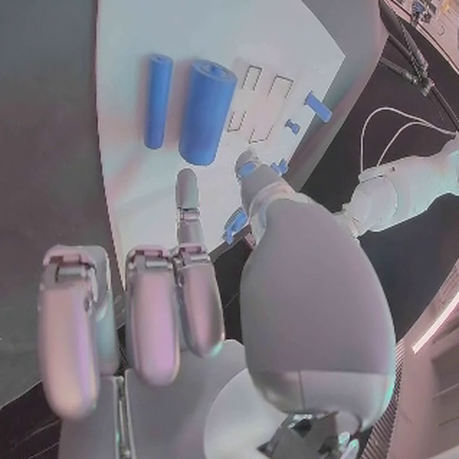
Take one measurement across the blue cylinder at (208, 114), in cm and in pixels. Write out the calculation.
Real size ~ 2.8 cm
Edge pixels: (185, 109), (225, 118)
Size in the image = sqrt((225 - 185)**2 + (118 - 109)**2) = 41 px
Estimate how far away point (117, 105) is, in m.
0.099
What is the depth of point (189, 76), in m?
0.121
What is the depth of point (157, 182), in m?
0.171
